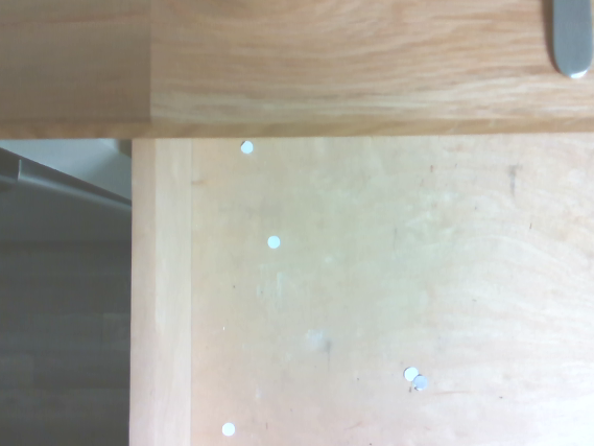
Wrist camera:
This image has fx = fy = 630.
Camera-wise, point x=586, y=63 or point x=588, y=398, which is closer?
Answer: Point x=586, y=63.
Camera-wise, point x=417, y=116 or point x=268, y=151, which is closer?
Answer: Point x=417, y=116.
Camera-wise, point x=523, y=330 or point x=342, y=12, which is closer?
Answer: Point x=342, y=12.
